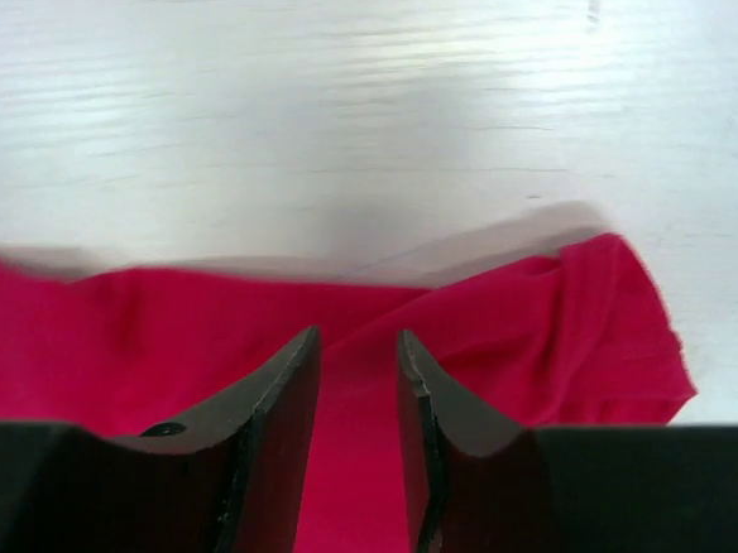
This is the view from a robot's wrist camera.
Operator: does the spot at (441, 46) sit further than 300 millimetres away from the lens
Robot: no
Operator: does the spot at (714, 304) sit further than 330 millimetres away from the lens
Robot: no
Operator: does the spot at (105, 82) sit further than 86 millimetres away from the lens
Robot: yes
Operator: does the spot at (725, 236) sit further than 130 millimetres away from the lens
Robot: yes
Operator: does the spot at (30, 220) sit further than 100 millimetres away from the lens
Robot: yes
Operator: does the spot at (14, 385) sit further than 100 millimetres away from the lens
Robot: yes
